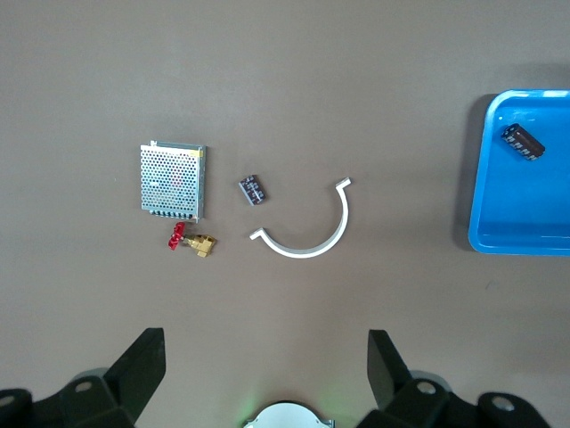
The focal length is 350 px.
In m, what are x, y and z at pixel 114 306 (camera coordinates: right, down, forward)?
(-0.345, 0.176, 0.683)

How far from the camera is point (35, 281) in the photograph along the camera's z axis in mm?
678

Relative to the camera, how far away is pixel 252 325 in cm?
67.6

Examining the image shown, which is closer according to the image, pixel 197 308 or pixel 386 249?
pixel 386 249

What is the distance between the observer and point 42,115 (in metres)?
0.599

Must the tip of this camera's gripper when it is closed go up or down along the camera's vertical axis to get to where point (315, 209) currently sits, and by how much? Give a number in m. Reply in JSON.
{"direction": "up", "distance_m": 0.076}

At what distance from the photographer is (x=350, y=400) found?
707 millimetres

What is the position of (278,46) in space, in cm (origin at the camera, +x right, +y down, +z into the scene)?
(-1.5, -27.4, 55.1)

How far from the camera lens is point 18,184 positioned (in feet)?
2.072

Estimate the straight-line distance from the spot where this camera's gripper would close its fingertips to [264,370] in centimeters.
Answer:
59.2

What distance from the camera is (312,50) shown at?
55.0 centimetres

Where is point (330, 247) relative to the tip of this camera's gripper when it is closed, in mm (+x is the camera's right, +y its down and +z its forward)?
(85, -11, 438)

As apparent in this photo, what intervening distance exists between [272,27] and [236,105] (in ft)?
0.439

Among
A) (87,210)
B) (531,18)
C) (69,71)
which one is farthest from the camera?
(87,210)

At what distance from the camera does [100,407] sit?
3.65 inches

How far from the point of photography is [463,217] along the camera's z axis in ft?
1.974

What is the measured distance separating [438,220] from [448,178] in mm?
75

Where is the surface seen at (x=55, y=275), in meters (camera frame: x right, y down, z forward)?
(-0.457, 0.113, 0.673)

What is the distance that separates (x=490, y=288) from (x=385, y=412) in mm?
650

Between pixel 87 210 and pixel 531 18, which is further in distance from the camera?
pixel 87 210

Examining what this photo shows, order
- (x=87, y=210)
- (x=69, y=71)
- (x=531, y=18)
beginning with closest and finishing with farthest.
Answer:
(x=531, y=18)
(x=69, y=71)
(x=87, y=210)

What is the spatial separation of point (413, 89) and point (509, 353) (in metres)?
0.532

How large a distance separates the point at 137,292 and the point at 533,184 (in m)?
0.744

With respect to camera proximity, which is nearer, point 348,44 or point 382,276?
point 348,44

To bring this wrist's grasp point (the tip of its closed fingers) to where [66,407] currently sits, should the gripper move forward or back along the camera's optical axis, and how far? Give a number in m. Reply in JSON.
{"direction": "back", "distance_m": 0.069}

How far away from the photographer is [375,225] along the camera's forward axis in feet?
2.014

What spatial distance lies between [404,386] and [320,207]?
508mm
